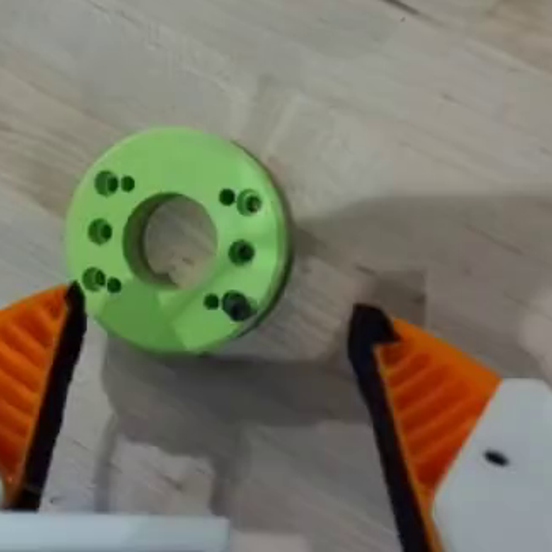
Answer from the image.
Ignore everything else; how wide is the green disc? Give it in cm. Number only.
8.8

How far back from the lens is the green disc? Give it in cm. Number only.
23.7

